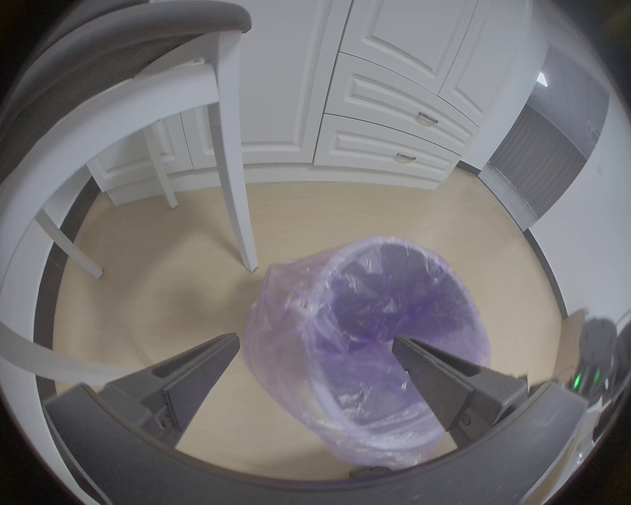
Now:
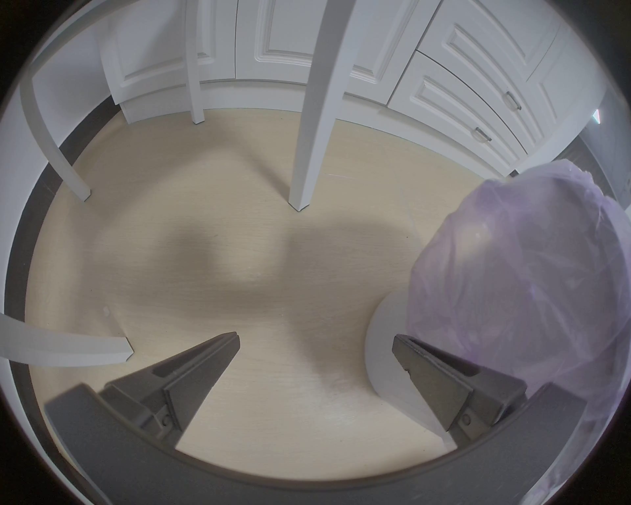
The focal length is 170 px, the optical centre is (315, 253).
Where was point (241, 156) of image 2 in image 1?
[209, 236]
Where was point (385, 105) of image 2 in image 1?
[311, 163]
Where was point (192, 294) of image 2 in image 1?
[196, 334]
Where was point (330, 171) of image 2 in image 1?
[271, 236]
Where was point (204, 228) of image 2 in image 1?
[196, 294]
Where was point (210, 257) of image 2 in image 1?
[203, 311]
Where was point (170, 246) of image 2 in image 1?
[176, 308]
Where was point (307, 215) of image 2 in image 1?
[257, 273]
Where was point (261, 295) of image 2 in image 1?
[236, 328]
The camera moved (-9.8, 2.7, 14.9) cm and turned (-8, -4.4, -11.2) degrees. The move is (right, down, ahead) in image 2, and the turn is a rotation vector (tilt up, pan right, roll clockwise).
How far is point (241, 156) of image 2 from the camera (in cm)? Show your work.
Match in image 1: (209, 236)
Lens distortion: too large to triangulate
Depth by eye ~ 28.4 cm
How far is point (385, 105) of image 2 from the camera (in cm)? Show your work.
Match in image 1: (311, 163)
Lens distortion: too large to triangulate
Depth by eye ~ 36.0 cm
